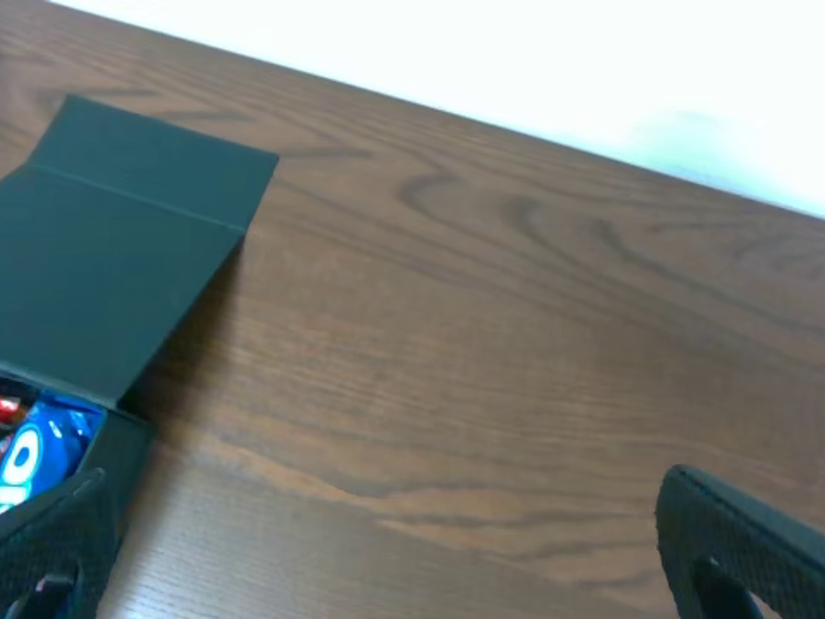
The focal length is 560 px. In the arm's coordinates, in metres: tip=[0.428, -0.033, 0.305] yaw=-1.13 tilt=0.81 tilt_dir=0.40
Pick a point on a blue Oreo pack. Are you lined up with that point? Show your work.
Blue Oreo pack: at (52, 437)
Spot straight below the gripper: (359, 523)
Offset right in the image ≈ -0.180 m
Offset up in the image ≈ 0.044 m
Image right, in the arm's axes = (cos(yaw), sin(yaw)) = (cos(-1.13), sin(-1.13)) = (0.427, -0.904)
Image up, in the arm's axes = (-sin(yaw), cos(yaw)) = (0.904, 0.427)
Move = offset right × image right + offset up × image up = -0.180 × (0.427, -0.904) + 0.044 × (0.904, 0.427) = (-0.037, 0.182) m
Goal = tip + move = (0.428, -0.033) + (-0.037, 0.182) = (0.391, 0.149) m
Length of the move = √((-0.037)² + 0.182²) = 0.186 m
Lined up (within 0.02 m)? 0.186 ≥ 0.02, so no
